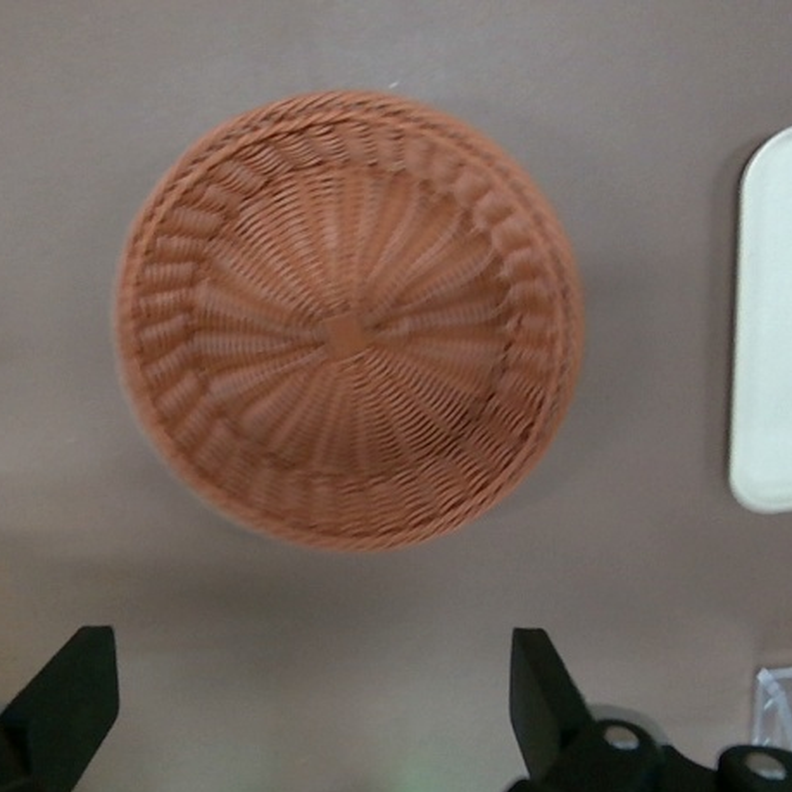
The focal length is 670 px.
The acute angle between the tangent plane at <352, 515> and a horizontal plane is 61°.
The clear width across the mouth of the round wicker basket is 27.1 cm.
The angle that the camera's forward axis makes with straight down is 18°.
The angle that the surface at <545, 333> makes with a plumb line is 28°.
